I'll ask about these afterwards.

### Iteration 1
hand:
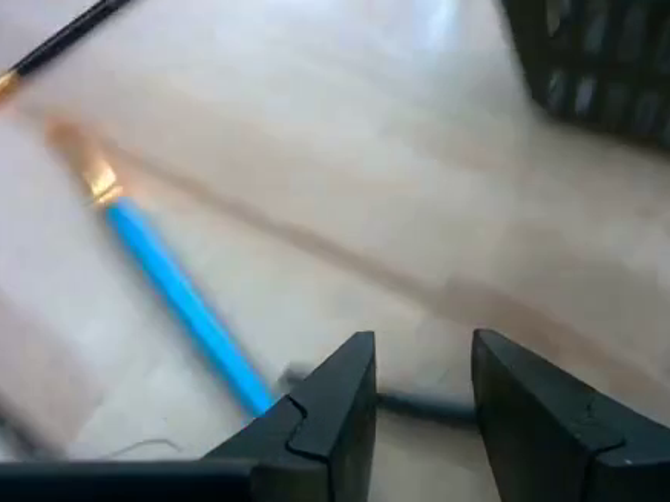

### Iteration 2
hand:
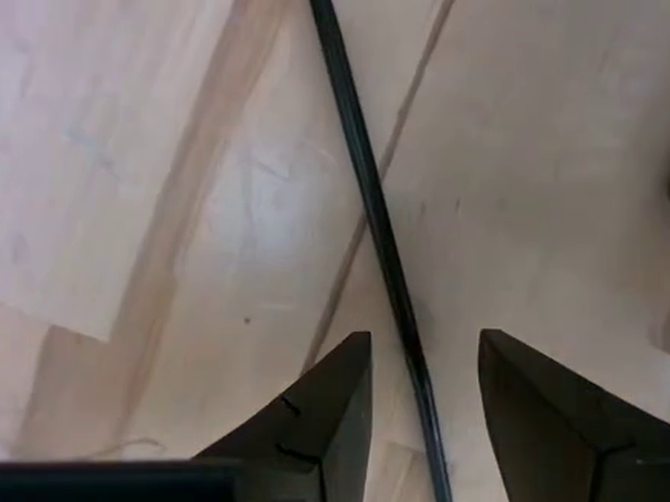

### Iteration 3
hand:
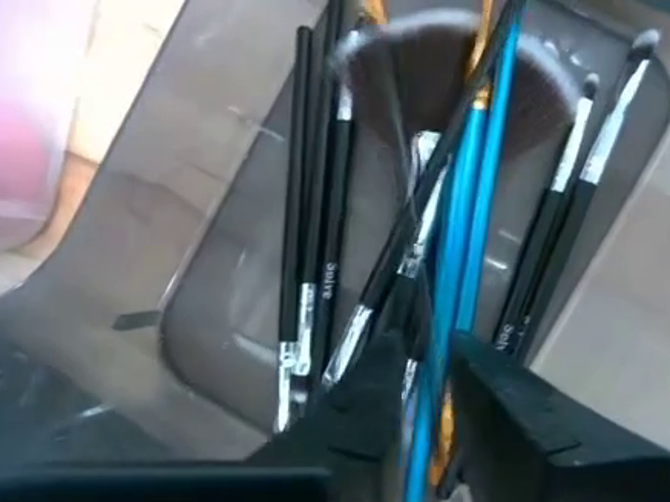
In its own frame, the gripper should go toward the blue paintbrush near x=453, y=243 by 0.9 cm to the right and 1.2 cm up.
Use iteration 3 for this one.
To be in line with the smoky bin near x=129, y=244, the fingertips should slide 10.4 cm to the left.
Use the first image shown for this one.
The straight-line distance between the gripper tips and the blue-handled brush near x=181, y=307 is 7.3 cm.
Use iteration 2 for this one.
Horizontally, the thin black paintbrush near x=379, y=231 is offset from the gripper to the left.
